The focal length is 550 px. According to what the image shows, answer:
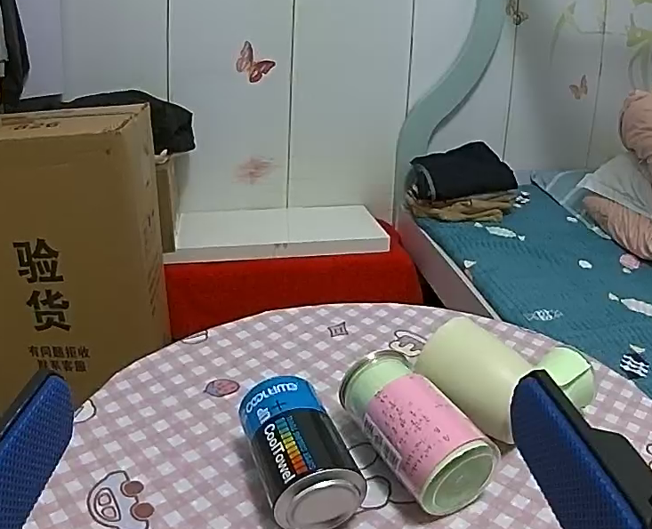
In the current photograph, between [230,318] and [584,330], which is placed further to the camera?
[230,318]

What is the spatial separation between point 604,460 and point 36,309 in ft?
4.05

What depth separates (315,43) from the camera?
1.66 meters

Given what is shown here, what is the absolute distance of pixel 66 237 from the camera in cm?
104.0

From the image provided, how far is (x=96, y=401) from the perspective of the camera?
471 mm

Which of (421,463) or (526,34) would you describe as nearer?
(421,463)

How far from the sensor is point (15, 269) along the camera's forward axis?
3.453 ft

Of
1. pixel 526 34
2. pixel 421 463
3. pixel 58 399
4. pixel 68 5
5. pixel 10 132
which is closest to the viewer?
pixel 58 399

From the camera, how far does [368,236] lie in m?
1.66

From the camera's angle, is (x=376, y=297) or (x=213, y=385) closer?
(x=213, y=385)

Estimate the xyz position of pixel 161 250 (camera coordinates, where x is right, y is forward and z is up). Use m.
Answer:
(-0.426, 1.385, 0.034)

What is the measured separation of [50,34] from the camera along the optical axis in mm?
1423

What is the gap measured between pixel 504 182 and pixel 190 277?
3.296ft

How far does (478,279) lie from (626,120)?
800 mm

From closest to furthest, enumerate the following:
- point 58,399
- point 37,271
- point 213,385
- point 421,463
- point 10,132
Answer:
1. point 58,399
2. point 421,463
3. point 213,385
4. point 10,132
5. point 37,271

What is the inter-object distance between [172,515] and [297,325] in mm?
286

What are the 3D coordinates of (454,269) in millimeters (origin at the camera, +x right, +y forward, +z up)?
(349, 1465, -17)

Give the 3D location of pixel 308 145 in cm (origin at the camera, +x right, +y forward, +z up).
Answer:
(-5.8, 180.3, 39.6)

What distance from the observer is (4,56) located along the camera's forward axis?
49.06 inches

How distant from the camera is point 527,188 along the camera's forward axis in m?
1.96

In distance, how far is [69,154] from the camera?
0.96 metres

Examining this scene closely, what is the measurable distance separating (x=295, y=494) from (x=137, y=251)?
87.2cm

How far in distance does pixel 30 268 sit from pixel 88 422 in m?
0.76
